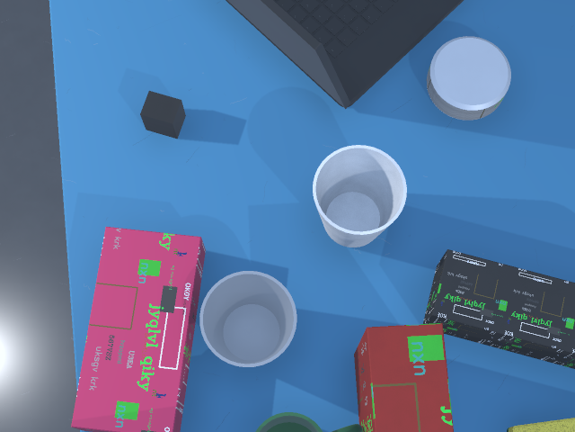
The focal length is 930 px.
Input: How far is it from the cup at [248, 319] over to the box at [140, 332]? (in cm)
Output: 11.3
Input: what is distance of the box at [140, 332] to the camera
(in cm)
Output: 87.7
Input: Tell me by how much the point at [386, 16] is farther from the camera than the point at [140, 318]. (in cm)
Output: 13.6
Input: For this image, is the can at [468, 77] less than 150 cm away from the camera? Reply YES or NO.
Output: YES.
